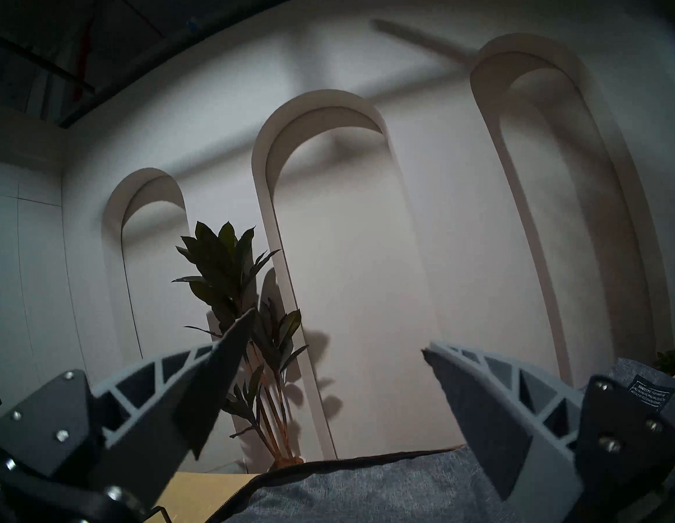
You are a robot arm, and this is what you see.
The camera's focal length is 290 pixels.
the point at (x=325, y=2) range from camera: 159 centimeters
the point at (x=442, y=399) camera distance: 152 centimeters
viewer distance to the point at (x=502, y=35): 136 centimeters
real distance the point at (x=325, y=2) to the point at (x=177, y=496): 242 centimeters
